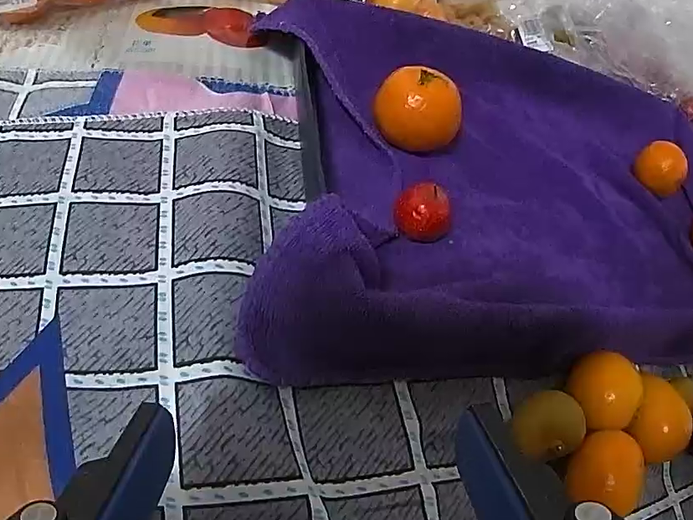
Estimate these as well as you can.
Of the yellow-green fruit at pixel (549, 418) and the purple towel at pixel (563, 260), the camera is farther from the purple towel.
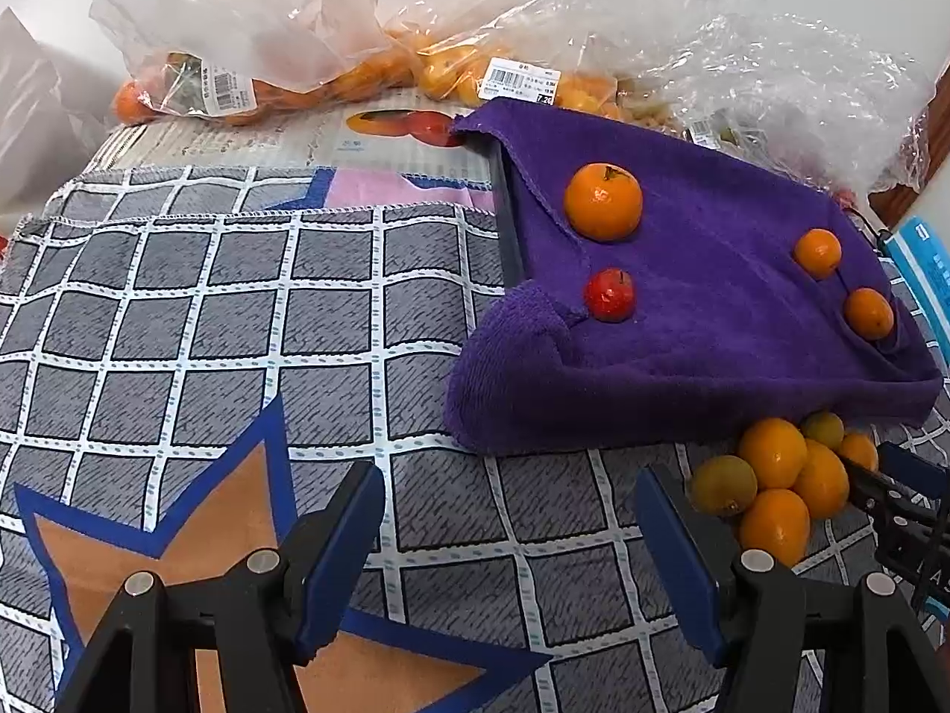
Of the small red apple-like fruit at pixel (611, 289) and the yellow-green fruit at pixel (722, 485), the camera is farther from the small red apple-like fruit.
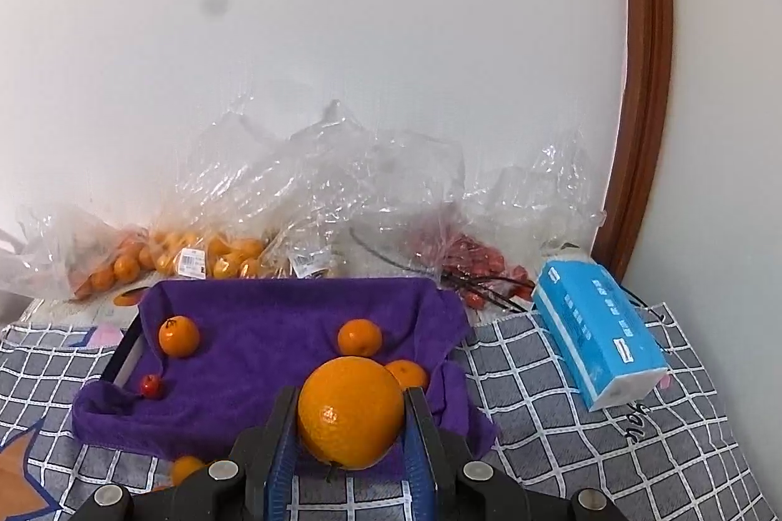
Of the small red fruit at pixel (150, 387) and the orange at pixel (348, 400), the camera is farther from the small red fruit.
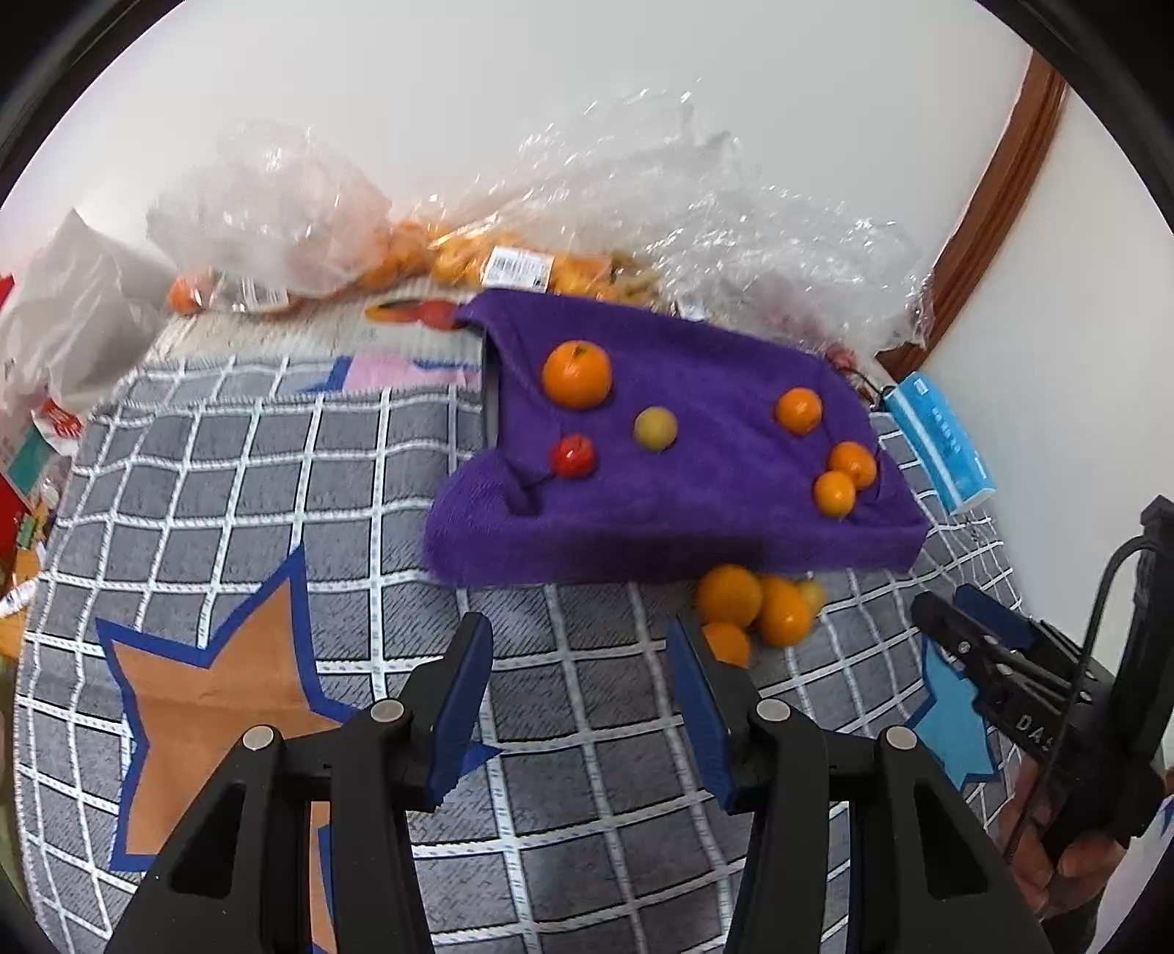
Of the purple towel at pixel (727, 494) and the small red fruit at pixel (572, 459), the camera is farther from the purple towel.
